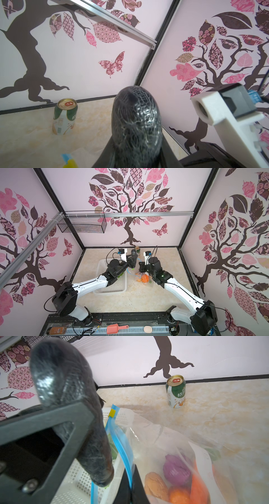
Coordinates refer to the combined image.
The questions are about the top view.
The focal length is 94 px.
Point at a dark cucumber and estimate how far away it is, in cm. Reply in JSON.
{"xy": [136, 120], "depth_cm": 6.1}
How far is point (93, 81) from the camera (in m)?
0.55
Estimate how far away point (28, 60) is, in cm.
33.5
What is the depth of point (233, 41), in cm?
44.5
